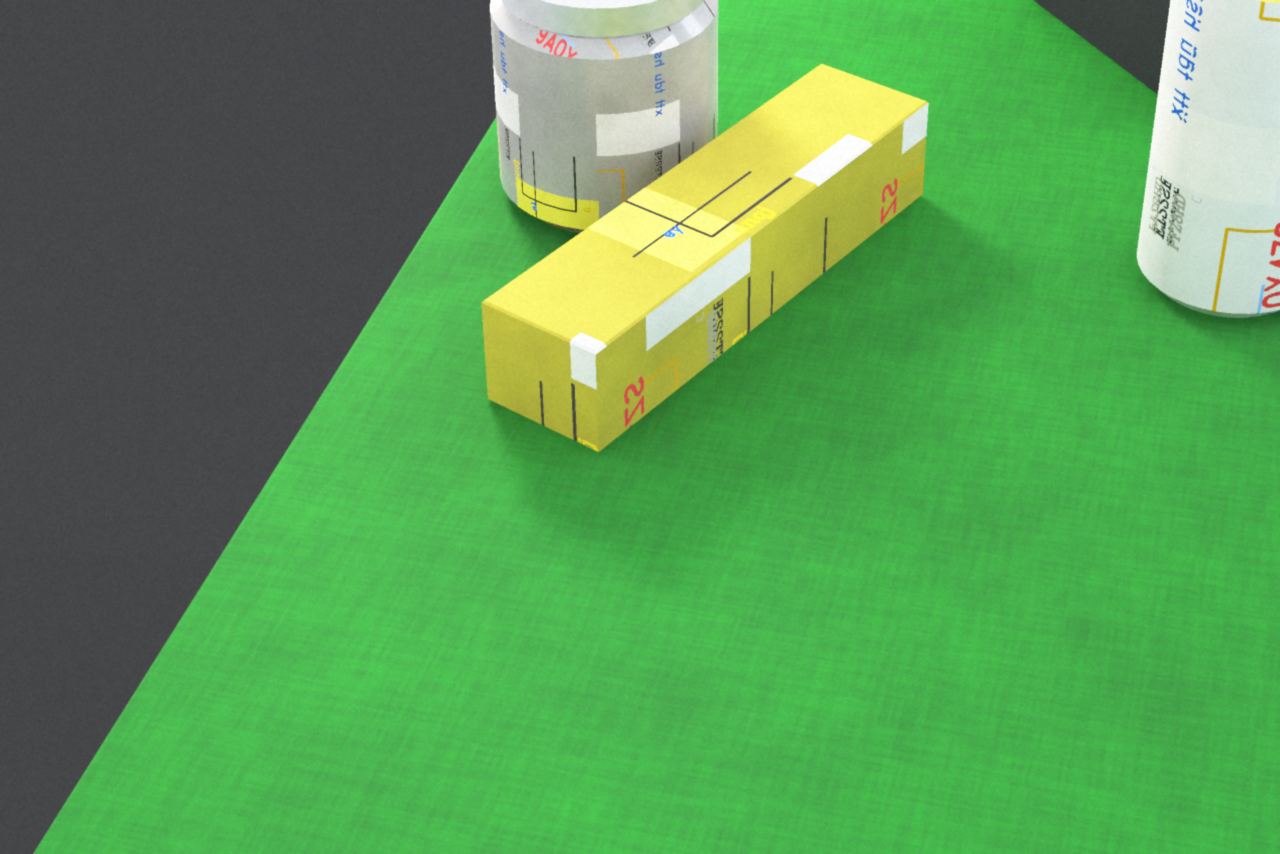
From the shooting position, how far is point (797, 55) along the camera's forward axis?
38.74 inches

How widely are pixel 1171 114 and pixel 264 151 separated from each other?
80.12 inches

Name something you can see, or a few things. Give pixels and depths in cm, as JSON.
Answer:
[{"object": "box", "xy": [702, 255], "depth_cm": 79.8}]

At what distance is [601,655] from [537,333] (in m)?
0.12

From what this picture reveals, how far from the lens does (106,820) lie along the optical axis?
2.159 feet

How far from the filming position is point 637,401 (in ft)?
2.59

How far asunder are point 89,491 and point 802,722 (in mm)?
1674

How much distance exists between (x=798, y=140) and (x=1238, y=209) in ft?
0.51

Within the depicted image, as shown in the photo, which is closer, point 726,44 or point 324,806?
point 324,806

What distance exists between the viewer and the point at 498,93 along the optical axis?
2.857ft

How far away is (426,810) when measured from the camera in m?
0.66

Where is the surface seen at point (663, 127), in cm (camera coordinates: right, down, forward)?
(0.8, -10.6, 85.3)

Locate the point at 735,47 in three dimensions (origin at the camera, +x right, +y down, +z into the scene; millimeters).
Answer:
(39, -156, 990)

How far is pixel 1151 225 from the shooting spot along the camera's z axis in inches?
32.78

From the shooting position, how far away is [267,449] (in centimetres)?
230.6

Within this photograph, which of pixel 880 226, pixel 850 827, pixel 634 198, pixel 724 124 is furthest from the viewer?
pixel 724 124

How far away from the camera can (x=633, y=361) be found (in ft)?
2.55

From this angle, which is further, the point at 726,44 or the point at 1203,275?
the point at 726,44
